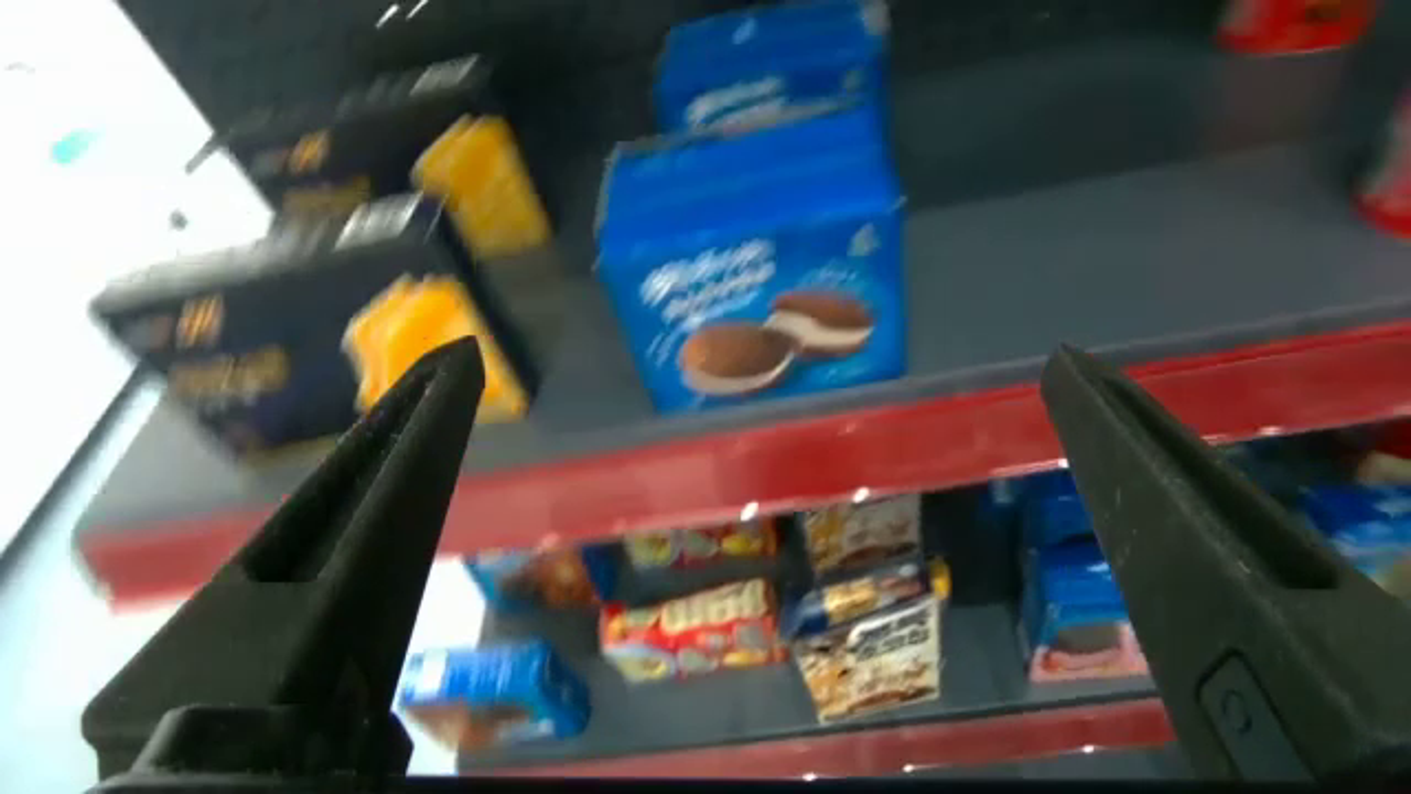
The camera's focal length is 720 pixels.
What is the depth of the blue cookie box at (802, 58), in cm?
35.8
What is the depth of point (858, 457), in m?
0.313
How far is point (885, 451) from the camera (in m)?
0.311
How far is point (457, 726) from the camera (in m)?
0.594
